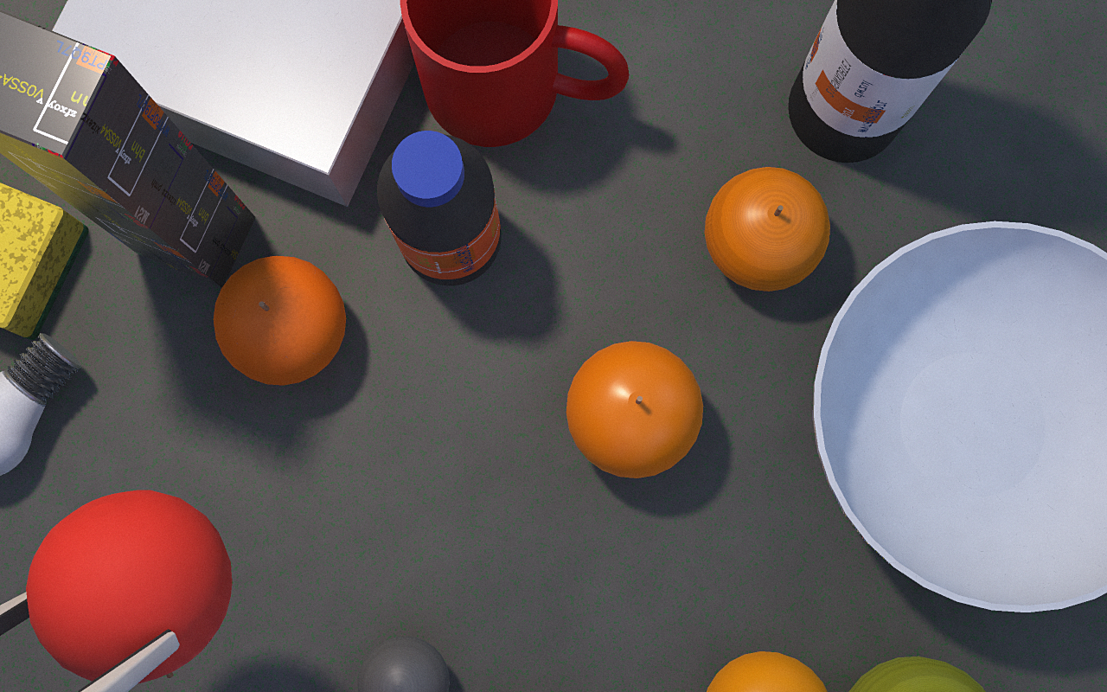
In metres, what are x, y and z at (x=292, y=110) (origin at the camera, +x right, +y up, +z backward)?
(-0.125, 0.113, -0.600)

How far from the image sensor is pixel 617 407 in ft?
1.875

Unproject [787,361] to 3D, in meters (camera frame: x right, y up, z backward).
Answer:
(0.119, -0.008, -0.635)

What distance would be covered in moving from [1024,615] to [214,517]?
1.321 ft

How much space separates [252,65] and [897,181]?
331 mm

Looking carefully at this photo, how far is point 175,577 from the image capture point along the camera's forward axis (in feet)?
1.477

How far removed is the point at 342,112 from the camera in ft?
1.968

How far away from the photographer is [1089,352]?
61.9cm

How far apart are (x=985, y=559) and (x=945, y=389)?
3.37 inches

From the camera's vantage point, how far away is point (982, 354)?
2.071 ft

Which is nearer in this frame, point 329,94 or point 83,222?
point 329,94

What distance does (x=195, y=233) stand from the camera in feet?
1.894

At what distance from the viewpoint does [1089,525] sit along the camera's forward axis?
60.0 centimetres

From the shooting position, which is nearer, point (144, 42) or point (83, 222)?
point (144, 42)

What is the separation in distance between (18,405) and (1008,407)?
0.484 metres

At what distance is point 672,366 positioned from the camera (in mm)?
582

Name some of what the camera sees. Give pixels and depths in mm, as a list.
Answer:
- bottle [440, 208]: 544 mm
- bowl [975, 414]: 626 mm
